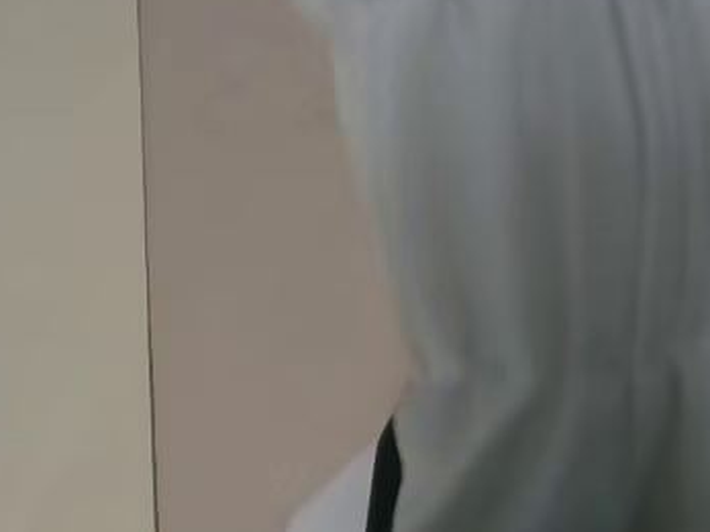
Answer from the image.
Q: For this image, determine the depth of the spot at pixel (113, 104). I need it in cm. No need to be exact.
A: 35 centimetres
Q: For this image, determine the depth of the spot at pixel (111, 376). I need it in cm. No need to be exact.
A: 30 centimetres
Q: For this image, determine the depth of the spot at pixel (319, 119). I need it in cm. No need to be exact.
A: 30 centimetres
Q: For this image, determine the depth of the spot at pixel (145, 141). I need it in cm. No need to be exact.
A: 34 centimetres
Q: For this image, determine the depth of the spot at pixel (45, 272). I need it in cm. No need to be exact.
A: 33 centimetres
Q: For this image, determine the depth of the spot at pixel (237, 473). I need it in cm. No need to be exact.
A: 26 centimetres
